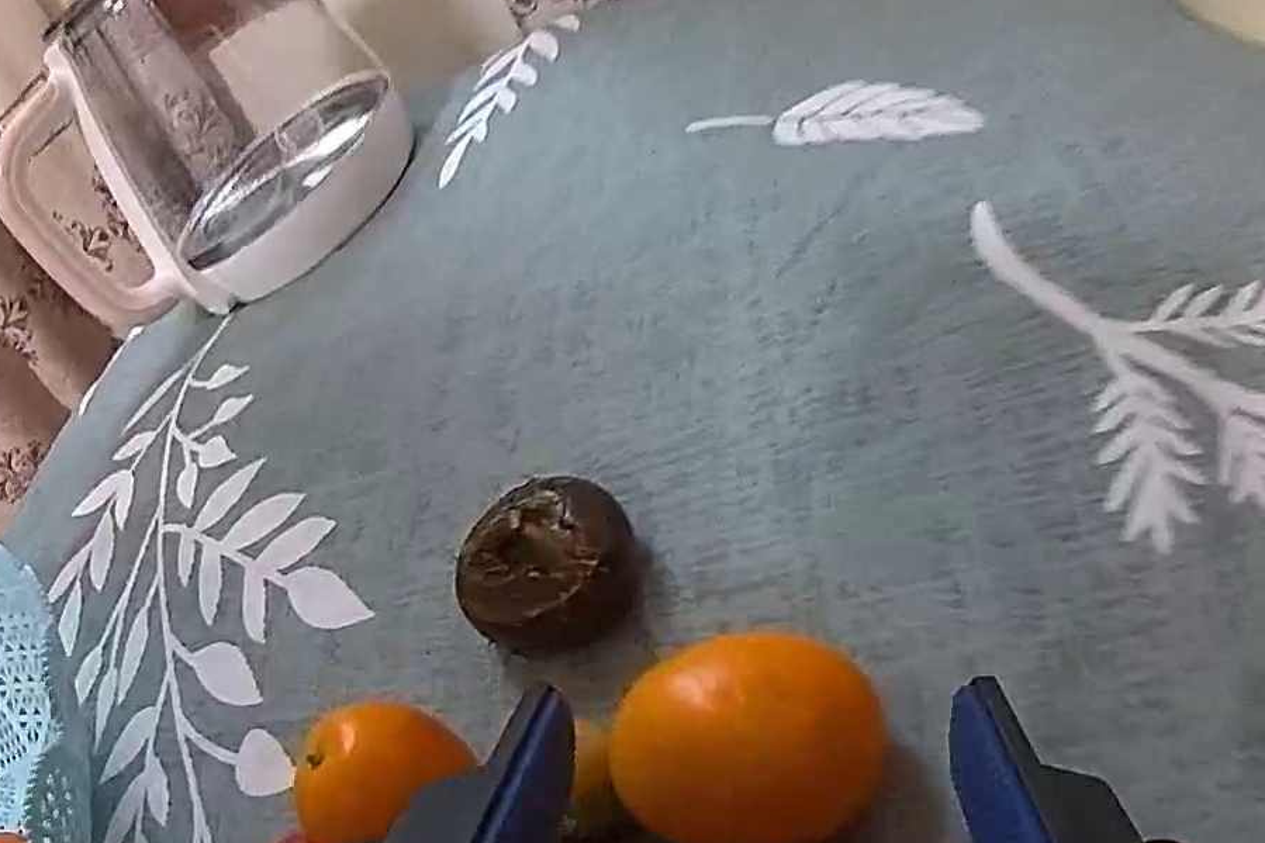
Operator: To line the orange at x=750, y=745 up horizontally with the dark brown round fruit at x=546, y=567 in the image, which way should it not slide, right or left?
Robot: Right
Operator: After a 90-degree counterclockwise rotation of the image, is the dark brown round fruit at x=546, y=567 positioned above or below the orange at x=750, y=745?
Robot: Below
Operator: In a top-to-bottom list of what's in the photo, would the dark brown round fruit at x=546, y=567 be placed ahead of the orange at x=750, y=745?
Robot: Yes
